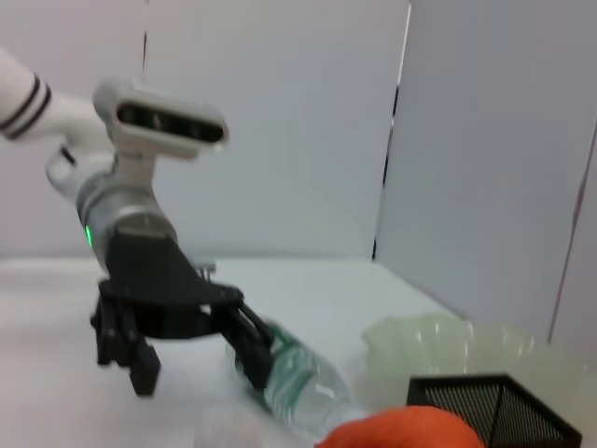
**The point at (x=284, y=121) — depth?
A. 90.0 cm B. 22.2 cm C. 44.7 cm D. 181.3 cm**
A. 90.0 cm

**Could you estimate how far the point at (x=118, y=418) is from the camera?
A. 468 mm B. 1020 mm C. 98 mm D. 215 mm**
A. 468 mm

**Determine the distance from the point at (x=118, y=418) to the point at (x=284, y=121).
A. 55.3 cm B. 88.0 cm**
A. 55.3 cm

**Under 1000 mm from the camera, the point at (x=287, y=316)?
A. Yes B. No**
A. Yes

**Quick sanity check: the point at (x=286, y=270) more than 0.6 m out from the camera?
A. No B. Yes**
B. Yes

